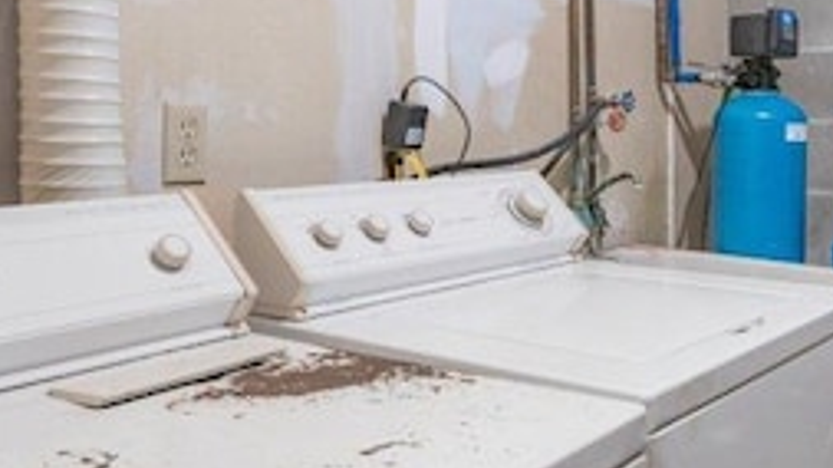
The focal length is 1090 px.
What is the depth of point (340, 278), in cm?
144.5
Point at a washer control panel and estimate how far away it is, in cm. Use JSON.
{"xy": [396, 235], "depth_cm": 156.7}
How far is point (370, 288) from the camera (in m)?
1.49
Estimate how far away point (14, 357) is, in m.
1.15
